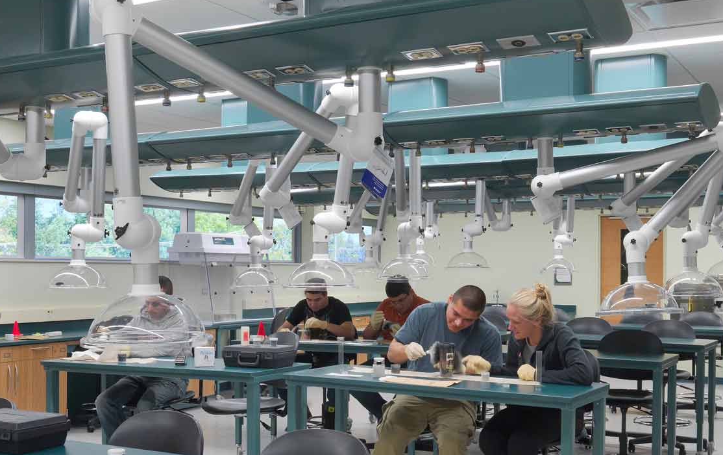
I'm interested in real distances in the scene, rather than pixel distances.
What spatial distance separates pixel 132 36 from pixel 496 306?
20.9 ft

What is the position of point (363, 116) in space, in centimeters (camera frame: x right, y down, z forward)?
(0, -32, 262)

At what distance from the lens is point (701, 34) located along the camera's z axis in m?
5.41

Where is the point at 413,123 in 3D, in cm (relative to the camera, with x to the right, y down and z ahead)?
(24, -49, 437)

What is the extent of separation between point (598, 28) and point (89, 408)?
262 inches

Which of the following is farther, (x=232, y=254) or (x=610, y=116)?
(x=232, y=254)

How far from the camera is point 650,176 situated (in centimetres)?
418

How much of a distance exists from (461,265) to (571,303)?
20.6 ft

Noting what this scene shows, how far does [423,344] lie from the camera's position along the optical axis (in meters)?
5.54

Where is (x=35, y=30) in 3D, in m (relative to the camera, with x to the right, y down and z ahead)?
(-1.30, -0.78, 3.60)

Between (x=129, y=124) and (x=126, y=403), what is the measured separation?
14.4ft

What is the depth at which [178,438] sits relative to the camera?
349 centimetres

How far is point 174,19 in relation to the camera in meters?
5.15

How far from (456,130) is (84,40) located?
5.66 ft

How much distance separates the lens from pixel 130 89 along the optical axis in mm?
1992

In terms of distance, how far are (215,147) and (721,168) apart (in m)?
2.56

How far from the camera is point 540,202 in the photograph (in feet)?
13.3

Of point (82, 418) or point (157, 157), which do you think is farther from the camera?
point (82, 418)

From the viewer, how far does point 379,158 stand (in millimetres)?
2741

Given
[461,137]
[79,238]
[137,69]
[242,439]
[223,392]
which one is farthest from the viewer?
[223,392]

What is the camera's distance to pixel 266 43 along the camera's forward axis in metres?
2.57

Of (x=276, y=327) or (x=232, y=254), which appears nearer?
(x=276, y=327)

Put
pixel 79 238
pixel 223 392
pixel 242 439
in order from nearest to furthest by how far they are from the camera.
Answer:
pixel 79 238
pixel 242 439
pixel 223 392
